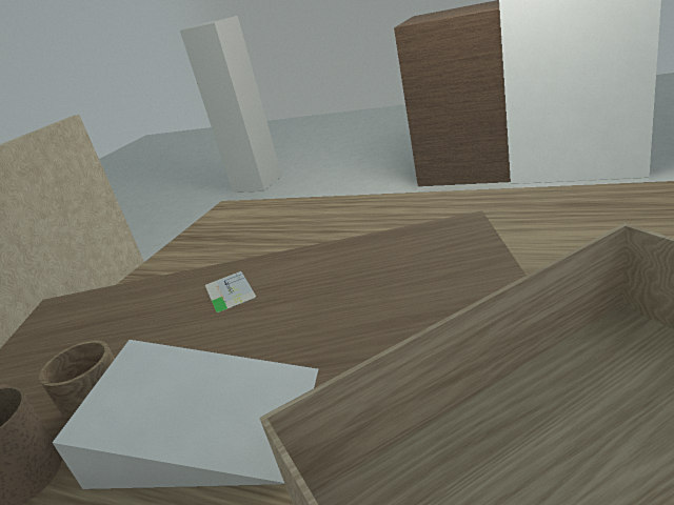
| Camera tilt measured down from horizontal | 27° |
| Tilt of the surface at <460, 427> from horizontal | 0° |
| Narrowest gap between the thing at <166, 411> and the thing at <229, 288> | 12.1 cm |
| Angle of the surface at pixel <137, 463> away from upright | 0° |
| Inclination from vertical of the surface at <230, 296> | 90° |
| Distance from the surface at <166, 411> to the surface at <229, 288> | 26.5 cm |
